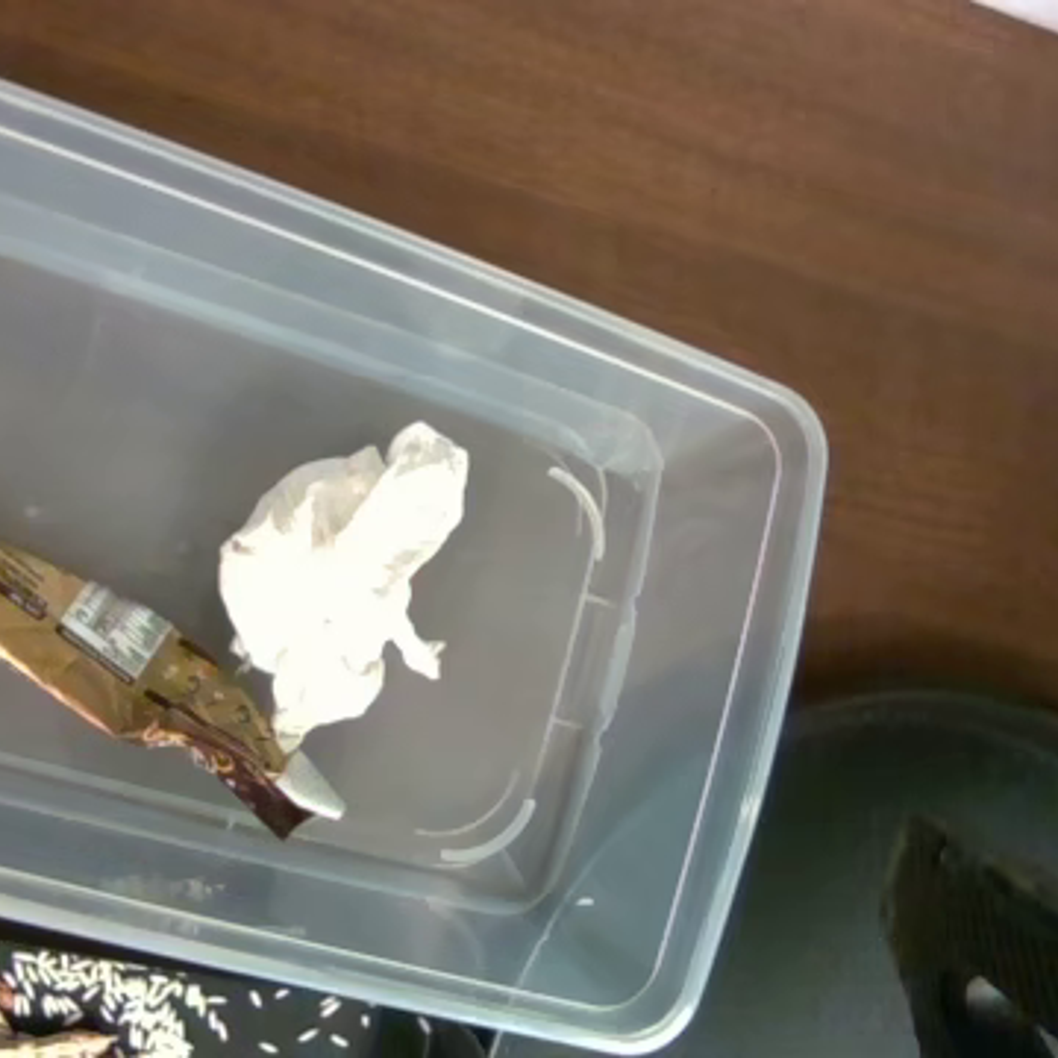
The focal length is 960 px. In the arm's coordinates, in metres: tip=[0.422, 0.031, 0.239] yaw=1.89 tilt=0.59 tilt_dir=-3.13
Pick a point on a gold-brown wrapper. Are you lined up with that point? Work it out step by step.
Gold-brown wrapper: at (86, 642)
Where the gripper would land: (290, 705)
Error right in the picture ≈ -0.063 m
Error up in the picture ≈ 0.019 m
Picture right, in the arm's axes = (cos(yaw), sin(yaw)) = (cos(1.89), sin(1.89)) = (-0.314, 0.949)
Picture up, in the arm's axes = (-sin(yaw), cos(yaw)) = (-0.949, -0.314)
Move = error right × picture right + error up × picture up = -0.063 × (-0.314, 0.949) + 0.019 × (-0.949, -0.314) = (0.002, -0.066) m
Goal = tip + move = (0.422, 0.031) + (0.002, -0.066) = (0.424, -0.035) m
Distance to move = √(0.002² + (-0.066)²) = 0.066 m
Lined up (within 0.02 m)? 0.066 ≥ 0.02, so no
